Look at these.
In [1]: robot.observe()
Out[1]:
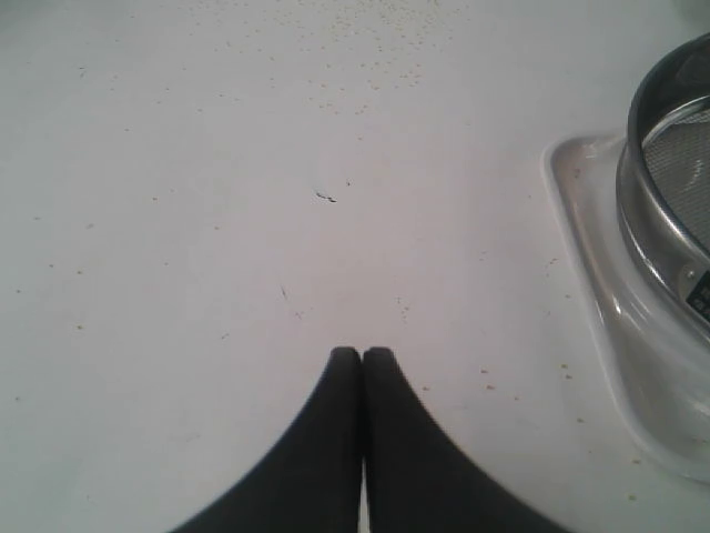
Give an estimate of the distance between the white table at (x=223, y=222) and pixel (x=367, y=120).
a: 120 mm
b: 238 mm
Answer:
a
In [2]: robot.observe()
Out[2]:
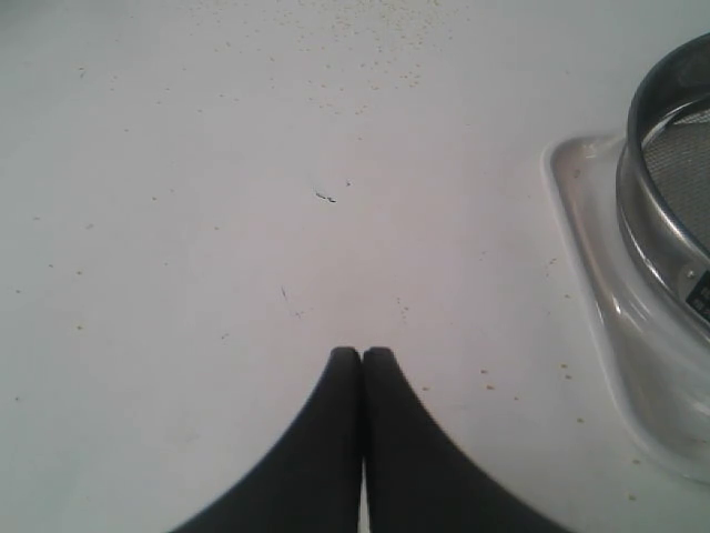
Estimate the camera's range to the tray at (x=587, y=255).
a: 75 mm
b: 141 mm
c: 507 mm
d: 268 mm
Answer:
d
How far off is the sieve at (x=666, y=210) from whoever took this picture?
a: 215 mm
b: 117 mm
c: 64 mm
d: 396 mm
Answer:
a
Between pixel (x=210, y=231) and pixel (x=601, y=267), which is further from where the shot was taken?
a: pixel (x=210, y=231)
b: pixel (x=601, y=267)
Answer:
a
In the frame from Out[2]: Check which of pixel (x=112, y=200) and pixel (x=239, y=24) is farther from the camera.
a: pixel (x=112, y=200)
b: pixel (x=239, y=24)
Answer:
b
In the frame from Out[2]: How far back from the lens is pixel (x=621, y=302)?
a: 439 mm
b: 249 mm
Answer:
b
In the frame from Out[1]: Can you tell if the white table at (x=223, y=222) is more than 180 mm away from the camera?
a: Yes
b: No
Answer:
a
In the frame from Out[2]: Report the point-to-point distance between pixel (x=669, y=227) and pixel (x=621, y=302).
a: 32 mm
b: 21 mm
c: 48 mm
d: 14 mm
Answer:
c
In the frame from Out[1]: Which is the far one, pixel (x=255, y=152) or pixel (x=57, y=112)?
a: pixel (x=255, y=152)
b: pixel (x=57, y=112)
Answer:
b
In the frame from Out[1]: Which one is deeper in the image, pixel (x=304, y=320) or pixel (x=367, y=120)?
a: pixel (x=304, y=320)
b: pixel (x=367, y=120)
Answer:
b
